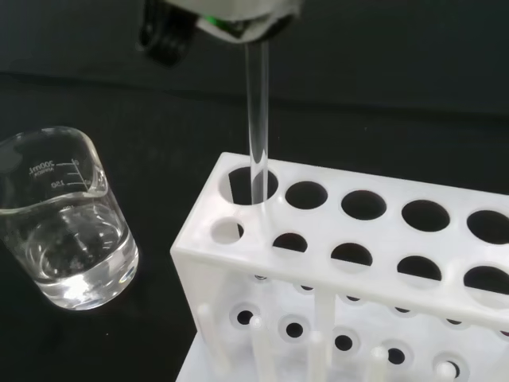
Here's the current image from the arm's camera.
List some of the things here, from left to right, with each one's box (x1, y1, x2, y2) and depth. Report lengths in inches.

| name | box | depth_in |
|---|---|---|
| glass beaker | [0, 127, 138, 310] | 10.1 |
| white test tube rack | [171, 154, 509, 382] | 8.2 |

